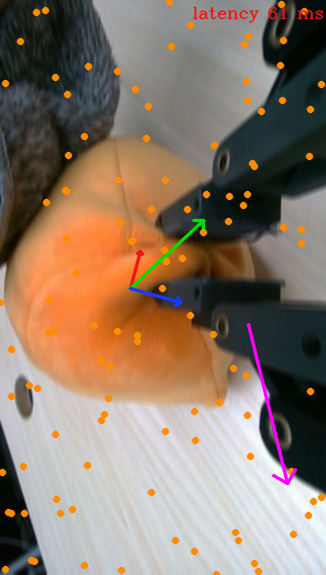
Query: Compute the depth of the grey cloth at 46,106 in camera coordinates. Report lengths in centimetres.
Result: Around 12.6 cm
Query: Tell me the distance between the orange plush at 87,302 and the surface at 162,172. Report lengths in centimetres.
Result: Around 6.1 cm
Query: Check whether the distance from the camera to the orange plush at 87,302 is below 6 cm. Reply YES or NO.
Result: NO
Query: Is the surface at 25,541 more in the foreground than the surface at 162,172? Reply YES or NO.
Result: NO
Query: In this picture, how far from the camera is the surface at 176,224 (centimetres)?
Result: Around 8.8 cm
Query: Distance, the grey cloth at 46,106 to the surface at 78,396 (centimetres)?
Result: Around 23.4 cm
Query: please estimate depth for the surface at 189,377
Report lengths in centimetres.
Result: Around 12.1 cm
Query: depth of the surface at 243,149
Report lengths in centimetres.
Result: Around 6.4 cm
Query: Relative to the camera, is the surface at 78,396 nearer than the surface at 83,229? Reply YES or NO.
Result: NO
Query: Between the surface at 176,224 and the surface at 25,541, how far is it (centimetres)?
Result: Around 206.2 cm
